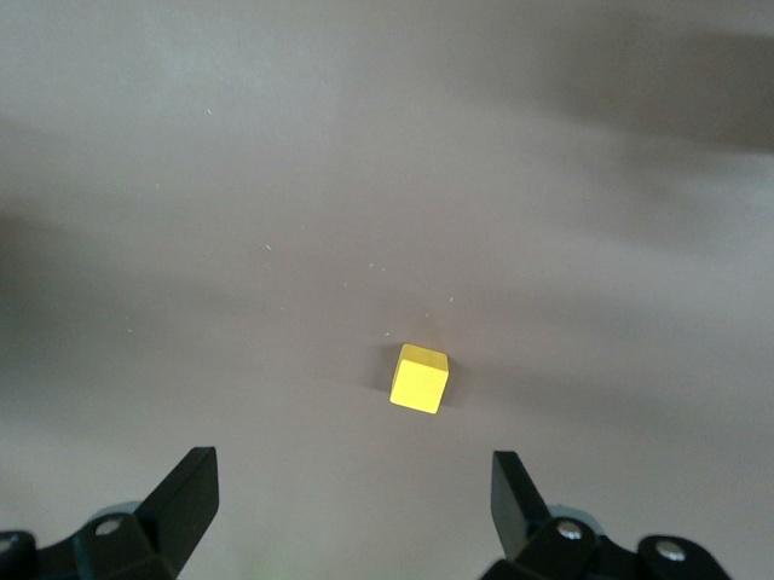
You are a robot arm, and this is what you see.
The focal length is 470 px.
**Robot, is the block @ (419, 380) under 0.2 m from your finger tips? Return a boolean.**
false

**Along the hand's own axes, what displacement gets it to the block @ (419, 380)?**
0.042 m right; 0.063 m down; 0.297 m forward

